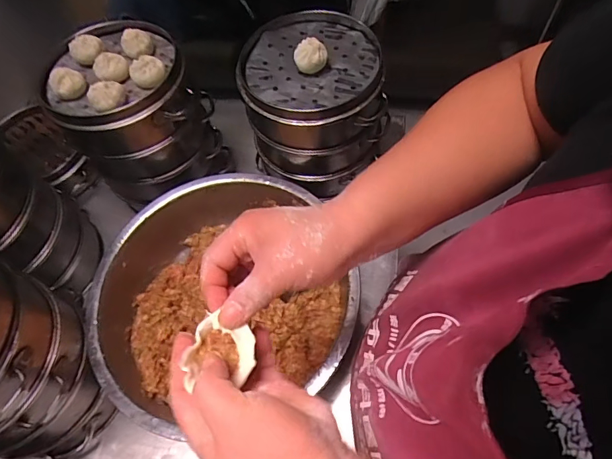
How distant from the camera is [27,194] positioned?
603mm

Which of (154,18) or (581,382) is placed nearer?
(581,382)

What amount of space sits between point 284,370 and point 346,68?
0.414 metres

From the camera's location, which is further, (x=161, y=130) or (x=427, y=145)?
(x=161, y=130)

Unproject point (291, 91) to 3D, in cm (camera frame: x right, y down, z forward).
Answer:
(-1.9, -17.9, 54.4)

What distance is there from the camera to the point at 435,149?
0.328 meters

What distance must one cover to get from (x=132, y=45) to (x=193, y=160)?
184 mm

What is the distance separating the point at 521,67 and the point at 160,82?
1.440 feet

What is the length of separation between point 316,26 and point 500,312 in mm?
539

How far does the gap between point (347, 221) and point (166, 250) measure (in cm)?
44.9

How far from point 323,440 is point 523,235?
0.173 meters

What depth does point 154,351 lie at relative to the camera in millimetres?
571

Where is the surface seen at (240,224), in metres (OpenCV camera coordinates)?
(-0.048, -0.004, 0.313)

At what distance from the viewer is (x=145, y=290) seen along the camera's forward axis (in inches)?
25.70

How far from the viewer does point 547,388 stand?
0.219 metres

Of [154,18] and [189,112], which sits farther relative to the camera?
[154,18]

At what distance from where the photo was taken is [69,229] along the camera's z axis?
679mm

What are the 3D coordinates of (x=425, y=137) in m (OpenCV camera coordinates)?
(0.096, -0.074, 0.334)

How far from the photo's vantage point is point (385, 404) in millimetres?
326

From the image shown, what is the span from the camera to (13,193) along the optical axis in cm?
58.3

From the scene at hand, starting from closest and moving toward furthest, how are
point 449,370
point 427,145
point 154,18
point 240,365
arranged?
point 449,370 → point 240,365 → point 427,145 → point 154,18

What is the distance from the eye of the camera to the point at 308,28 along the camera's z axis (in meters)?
0.610

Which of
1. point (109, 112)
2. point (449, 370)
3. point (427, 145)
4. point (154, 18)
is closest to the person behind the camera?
point (449, 370)
